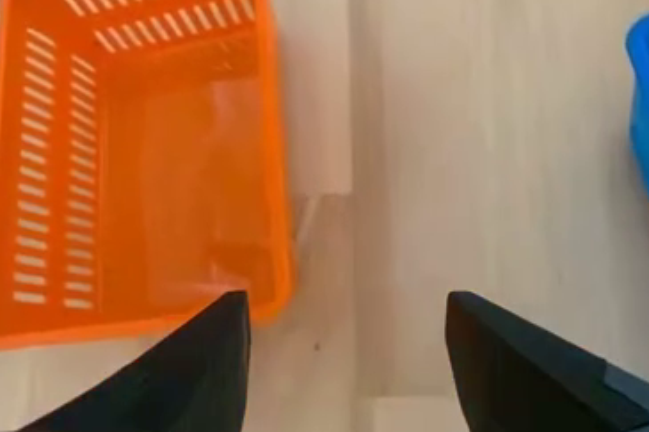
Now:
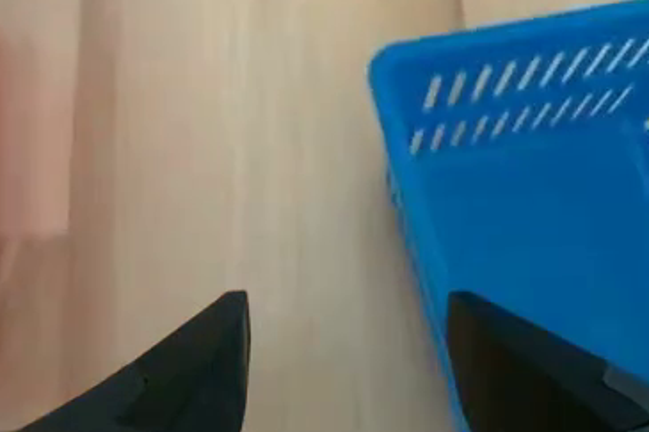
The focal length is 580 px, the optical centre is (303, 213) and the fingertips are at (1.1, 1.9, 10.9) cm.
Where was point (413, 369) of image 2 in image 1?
out of view
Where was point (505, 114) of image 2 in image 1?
out of view
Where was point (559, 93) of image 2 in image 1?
out of view
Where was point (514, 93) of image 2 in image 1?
out of view
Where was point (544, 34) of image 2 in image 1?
out of view
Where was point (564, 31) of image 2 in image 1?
out of view
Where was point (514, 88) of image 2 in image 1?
out of view
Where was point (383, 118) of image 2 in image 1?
[640, 80]
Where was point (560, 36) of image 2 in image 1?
out of view
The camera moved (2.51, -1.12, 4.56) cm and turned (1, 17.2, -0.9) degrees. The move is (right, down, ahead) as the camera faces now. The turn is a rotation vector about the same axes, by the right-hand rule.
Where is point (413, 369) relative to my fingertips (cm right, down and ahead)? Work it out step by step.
Same point in image 1: out of view, so can't triangulate
Estimated depth ≈ 17.8 cm
Right of the camera = (x − centre x) × depth / focal length = (413 − 303) × 17.8 / 580 = 3.4 cm
Down from the camera = (y − centre y) × depth / focal length = (369 − 213) × 17.8 / 580 = 4.8 cm
From the fingertips = (right, down, depth) − fingertips = (3.4, 4.8, 17.8) − (1.1, 1.9, 10.9) = (2.3, 2.9, 6.9) cm
If I closed now, would that point be between the fingertips? no
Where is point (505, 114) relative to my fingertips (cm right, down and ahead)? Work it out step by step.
Same point in image 1: out of view, so can't triangulate
Estimated depth ≈ 17.8 cm
Right of the camera = (x − centre x) × depth / focal length = (505 − 303) × 17.8 / 580 = 6.2 cm
Down from the camera = (y − centre y) × depth / focal length = (114 − 213) × 17.8 / 580 = -3.0 cm
From the fingertips = (right, down, depth) − fingertips = (6.2, -3.0, 17.8) − (1.1, 1.9, 10.9) = (5.1, -4.9, 6.9) cm
If I closed now, would that point be between the fingertips? no
